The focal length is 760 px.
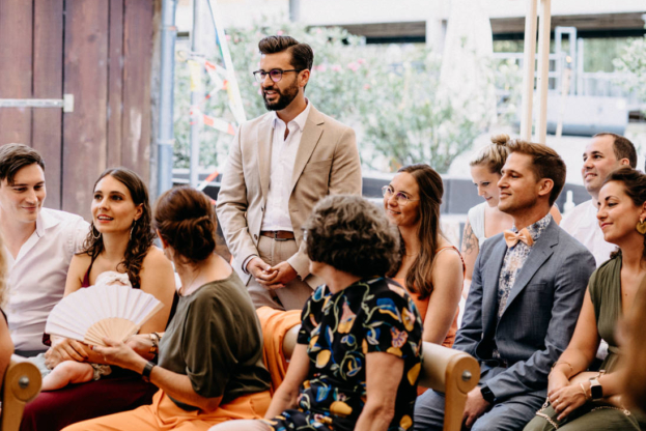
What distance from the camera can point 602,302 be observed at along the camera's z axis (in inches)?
111

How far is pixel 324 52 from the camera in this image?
35.0ft

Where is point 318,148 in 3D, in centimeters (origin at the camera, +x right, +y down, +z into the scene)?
(-2, -32, 361)

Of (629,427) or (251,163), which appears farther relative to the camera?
(251,163)

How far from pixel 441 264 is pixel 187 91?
885 cm

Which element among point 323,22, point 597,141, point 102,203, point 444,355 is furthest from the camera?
point 323,22

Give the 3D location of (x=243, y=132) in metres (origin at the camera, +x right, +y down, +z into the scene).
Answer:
(-0.40, -0.41, 3.77)

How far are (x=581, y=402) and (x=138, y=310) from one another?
1.61m

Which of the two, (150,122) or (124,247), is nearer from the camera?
(124,247)

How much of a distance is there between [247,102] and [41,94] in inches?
209

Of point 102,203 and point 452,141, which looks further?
point 452,141

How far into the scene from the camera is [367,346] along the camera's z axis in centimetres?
218

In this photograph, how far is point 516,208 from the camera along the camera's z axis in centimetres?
318

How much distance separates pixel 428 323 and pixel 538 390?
0.49m

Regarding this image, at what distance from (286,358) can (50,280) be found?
51.6 inches

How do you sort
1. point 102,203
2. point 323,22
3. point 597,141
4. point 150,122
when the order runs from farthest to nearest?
point 323,22, point 150,122, point 597,141, point 102,203

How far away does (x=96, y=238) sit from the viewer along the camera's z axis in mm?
3292

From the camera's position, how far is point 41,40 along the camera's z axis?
16.8 feet

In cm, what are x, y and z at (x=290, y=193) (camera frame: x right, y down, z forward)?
(-15, -10, 357)

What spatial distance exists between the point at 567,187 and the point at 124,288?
23.5 ft

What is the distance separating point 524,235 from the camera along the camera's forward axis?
310cm

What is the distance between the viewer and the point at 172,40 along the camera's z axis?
544 centimetres

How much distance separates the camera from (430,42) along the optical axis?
13.2m
